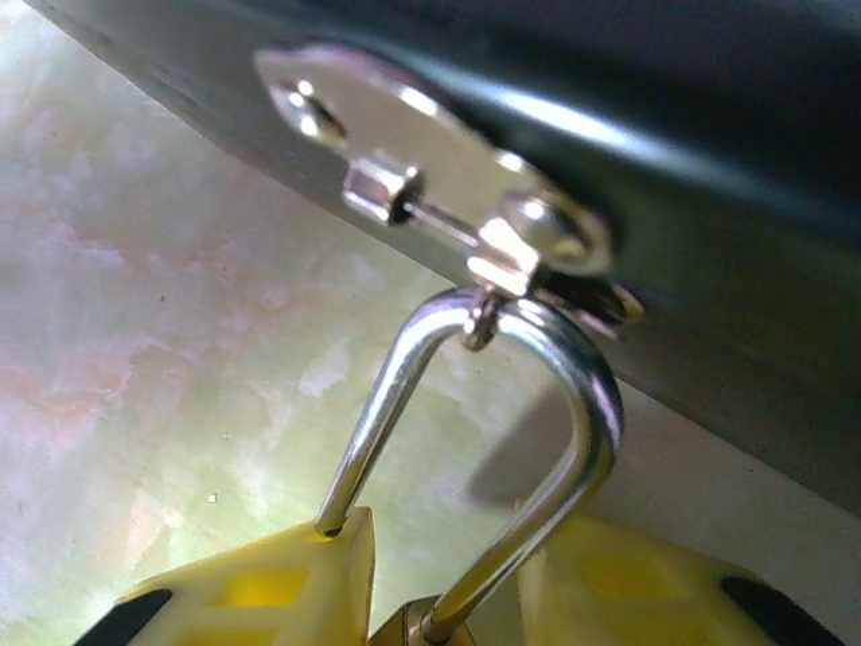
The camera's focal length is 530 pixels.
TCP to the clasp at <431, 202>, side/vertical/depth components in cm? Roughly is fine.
left by 0 centimetres, up by 6 centimetres, back by 2 centimetres
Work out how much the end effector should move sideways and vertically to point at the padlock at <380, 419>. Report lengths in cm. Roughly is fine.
left by 1 centimetre, up by 4 centimetres
